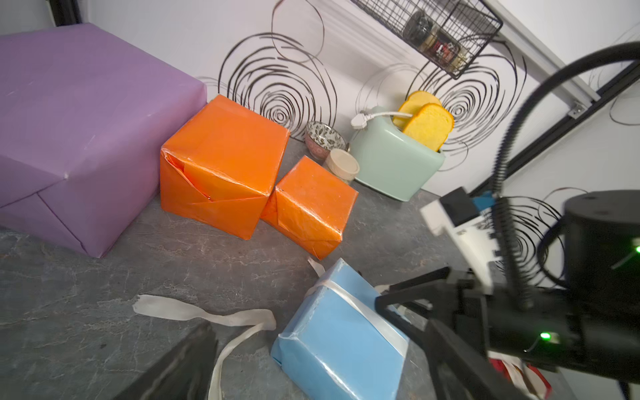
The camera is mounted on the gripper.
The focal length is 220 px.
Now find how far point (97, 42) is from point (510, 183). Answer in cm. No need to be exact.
107
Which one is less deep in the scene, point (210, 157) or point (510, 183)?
point (210, 157)
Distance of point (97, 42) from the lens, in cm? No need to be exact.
30
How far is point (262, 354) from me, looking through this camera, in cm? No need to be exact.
28
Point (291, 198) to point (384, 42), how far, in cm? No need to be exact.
43
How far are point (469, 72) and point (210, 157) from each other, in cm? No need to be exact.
65
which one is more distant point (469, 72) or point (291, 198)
point (469, 72)
